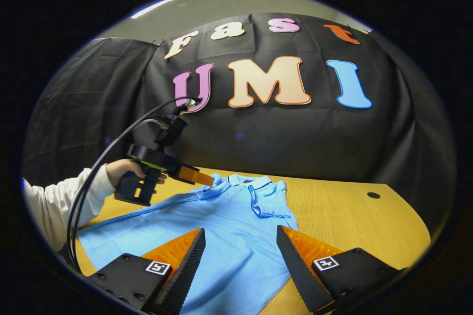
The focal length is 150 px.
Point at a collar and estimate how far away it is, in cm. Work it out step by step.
Pixel: (237, 179)
Opposite edges: (228, 180), (268, 182)
Size in pixels = sqrt((268 - 228)**2 + (182 - 180)**2) = 40 px
Actual size ~ 14.9 cm
Depth = focal length * actual size / size in pixels = 150 * 14.9 / 40 = 55.9 cm
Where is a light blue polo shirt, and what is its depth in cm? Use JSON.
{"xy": [238, 209], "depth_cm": 34.2}
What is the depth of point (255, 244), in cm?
22.5
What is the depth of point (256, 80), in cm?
53.4
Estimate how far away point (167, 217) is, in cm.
29.4
